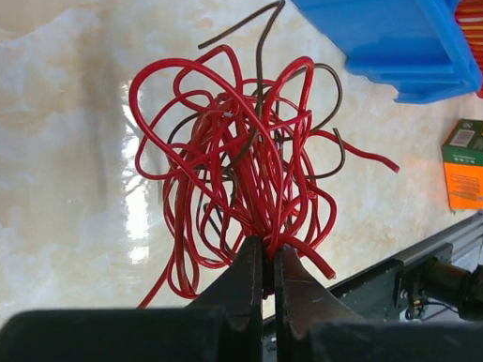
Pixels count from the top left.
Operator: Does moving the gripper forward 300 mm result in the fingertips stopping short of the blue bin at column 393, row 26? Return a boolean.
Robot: false
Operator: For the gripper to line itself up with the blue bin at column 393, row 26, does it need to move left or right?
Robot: right
